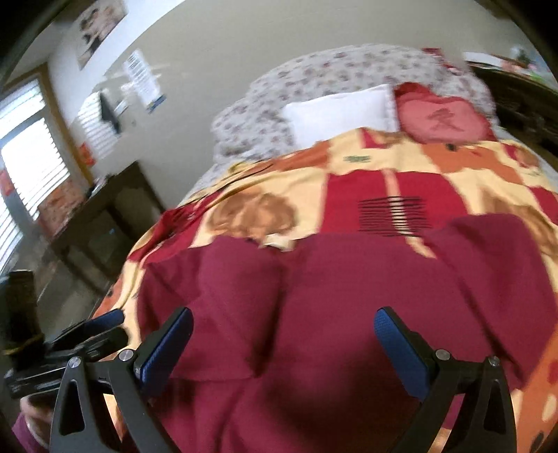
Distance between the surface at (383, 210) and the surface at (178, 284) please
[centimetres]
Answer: approx. 35.1 centimetres
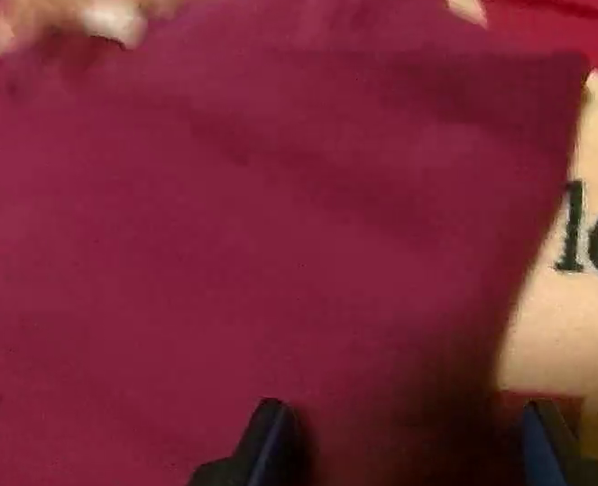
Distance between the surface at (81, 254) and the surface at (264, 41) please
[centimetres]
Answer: approx. 10.1 centimetres
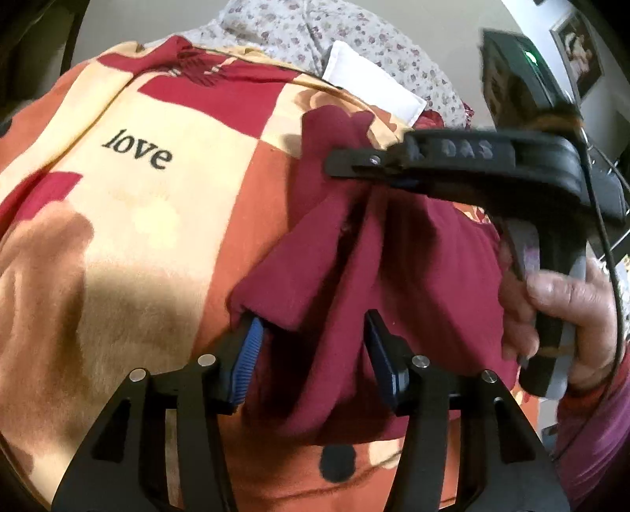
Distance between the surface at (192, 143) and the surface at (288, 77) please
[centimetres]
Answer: approx. 23.4 centimetres
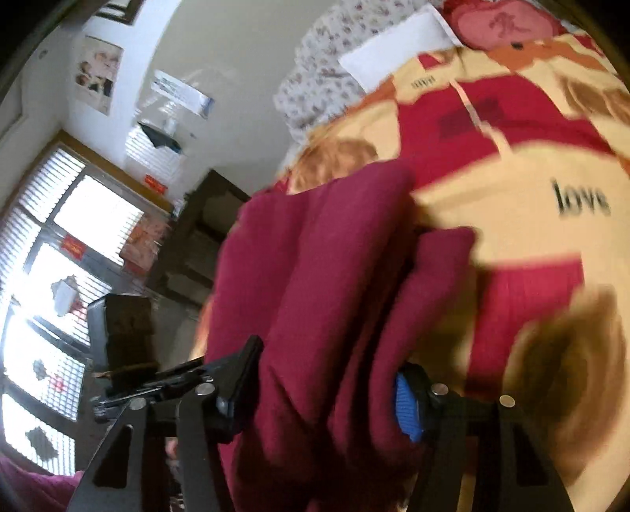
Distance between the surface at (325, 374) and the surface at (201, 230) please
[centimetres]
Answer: approx. 265.6 centimetres
